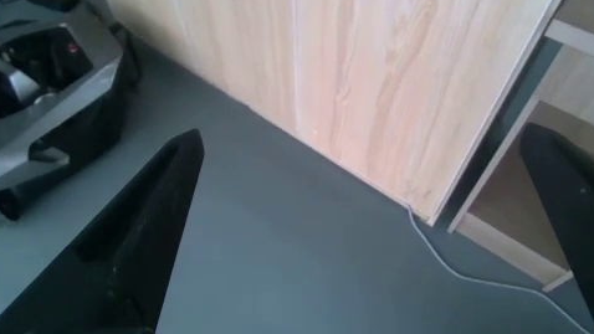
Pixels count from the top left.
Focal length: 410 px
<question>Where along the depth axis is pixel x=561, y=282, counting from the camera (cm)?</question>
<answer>92.7 centimetres</answer>
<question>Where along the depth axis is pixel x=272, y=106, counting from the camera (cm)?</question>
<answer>111.1 centimetres</answer>
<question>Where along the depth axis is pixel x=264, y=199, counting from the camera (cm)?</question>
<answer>114.6 centimetres</answer>
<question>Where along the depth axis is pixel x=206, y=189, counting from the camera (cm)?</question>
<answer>116.7 centimetres</answer>
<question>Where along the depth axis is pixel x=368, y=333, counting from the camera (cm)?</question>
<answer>95.2 centimetres</answer>
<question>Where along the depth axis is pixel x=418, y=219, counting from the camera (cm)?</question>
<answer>109.7 centimetres</answer>
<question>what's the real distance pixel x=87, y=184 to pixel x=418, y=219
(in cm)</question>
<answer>91.5 centimetres</answer>
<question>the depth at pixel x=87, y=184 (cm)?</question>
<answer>117.5 centimetres</answer>
